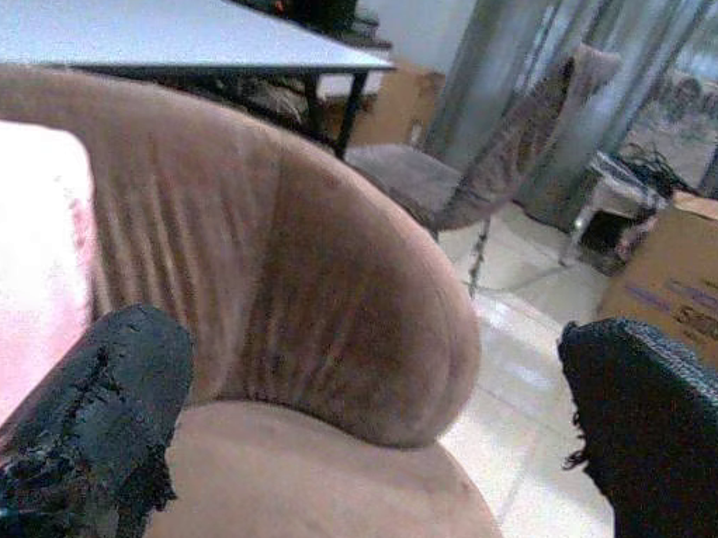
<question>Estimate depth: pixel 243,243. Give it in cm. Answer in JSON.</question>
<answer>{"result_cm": 69.0}</answer>
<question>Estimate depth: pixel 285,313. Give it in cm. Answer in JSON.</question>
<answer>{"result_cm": 71.7}</answer>
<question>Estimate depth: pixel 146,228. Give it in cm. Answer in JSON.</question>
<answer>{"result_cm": 62.1}</answer>
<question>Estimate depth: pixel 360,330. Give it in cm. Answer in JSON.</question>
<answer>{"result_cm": 71.0}</answer>
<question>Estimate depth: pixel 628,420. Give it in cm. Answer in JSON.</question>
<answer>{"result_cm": 8.6}</answer>
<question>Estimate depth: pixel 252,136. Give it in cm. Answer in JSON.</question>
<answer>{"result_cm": 71.1}</answer>
